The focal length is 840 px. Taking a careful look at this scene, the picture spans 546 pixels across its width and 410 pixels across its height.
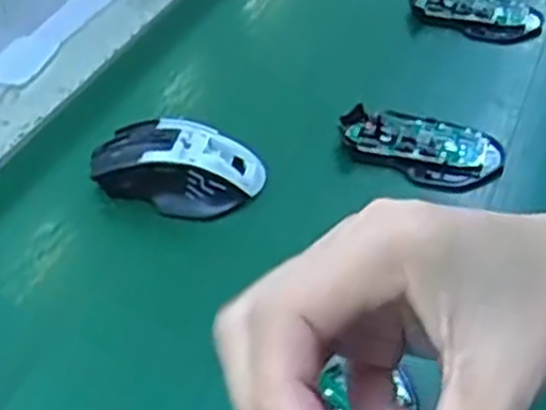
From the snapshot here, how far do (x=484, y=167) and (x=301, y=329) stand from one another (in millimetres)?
411

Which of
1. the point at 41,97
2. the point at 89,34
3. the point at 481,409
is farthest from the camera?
the point at 89,34

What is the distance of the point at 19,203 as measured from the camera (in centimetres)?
103.5

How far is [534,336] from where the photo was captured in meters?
0.206

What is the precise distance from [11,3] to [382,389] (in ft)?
1.851

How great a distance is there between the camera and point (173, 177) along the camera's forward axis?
1.784ft

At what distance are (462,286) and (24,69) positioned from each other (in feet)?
1.825

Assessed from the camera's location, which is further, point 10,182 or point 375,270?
point 10,182

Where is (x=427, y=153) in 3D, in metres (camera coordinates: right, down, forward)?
(0.108, -0.036, 0.583)

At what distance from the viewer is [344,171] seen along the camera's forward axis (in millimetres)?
580

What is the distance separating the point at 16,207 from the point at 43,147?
0.264 feet

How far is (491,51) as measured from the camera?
70.4cm

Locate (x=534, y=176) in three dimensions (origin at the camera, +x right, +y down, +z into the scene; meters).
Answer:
(0.182, -0.020, 0.578)

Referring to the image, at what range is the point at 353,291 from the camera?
7.83 inches

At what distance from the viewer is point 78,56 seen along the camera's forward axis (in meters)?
0.703

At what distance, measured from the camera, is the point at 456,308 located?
203 mm

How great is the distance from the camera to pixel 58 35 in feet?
2.378

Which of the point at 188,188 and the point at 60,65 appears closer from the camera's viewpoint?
the point at 188,188

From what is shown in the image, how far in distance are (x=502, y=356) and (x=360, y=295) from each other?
3.9 cm

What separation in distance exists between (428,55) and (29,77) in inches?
13.02

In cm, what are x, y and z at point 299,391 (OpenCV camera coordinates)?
(0.6, 4.2, 18.8)

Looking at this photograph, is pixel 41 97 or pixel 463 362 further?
pixel 41 97

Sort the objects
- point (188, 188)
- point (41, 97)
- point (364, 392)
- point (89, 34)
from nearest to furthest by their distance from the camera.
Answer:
point (364, 392) < point (188, 188) < point (41, 97) < point (89, 34)
